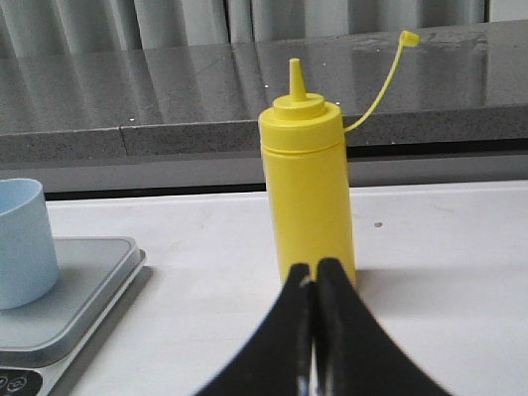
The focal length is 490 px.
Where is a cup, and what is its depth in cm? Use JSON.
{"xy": [30, 270], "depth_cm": 37.1}
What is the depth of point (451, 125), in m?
0.556
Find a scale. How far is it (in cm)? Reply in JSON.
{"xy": [45, 331], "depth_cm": 35.4}
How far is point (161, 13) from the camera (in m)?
1.160
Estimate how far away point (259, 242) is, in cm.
50.9
